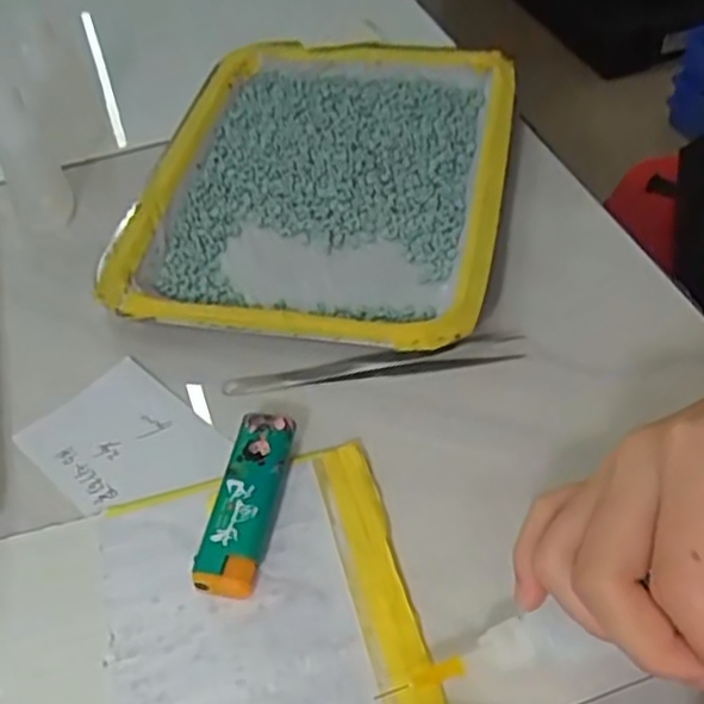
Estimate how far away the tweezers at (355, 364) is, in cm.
37.1
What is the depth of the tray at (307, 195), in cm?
44.9
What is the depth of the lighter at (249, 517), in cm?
32.0
